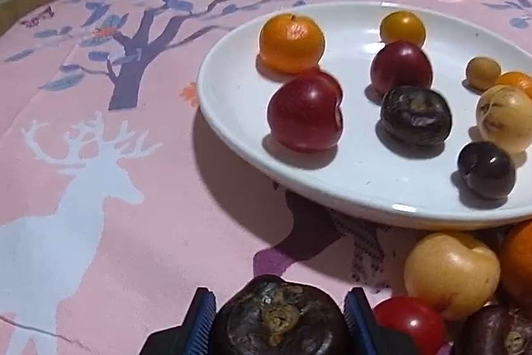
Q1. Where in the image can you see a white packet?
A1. white packet not found

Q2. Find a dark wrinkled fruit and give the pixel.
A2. x=415, y=118

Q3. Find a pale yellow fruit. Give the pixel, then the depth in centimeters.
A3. x=508, y=118, 18.1 cm

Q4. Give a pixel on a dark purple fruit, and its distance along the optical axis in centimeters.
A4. x=281, y=343, 9.9 cm

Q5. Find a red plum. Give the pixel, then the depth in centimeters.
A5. x=304, y=116, 18.2 cm

